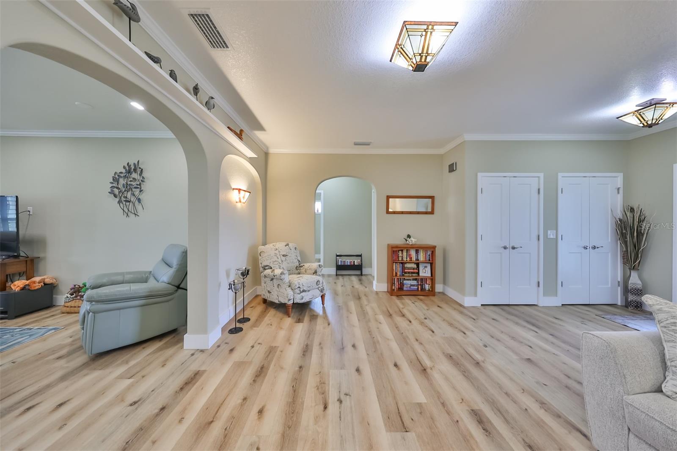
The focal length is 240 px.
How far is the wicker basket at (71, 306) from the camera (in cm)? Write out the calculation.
Endpoints: (61, 306), (80, 306)
Physical size ≈ 26.8 cm
Size in pixels = 80 - 61 = 19 px
Distance from the camera = focal length · physical size / size in pixels = 240 · 26.8 / 19 = 338.5 cm
